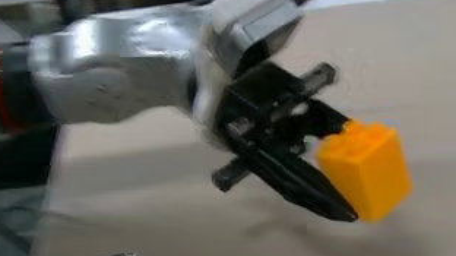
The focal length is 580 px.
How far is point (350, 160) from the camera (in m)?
0.300
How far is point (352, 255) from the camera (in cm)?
35.5
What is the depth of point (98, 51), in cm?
36.2
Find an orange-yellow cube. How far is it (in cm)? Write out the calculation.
Location: (363, 161)
Opposite edges: (343, 132), (400, 202)
Size in pixels = sqrt((400 - 343)**2 + (202 - 132)**2) = 90 px
True size ~ 5.0 cm
Distance from the camera = focal length * true size / size in pixels = 580 * 5.0 / 90 = 32.2 cm
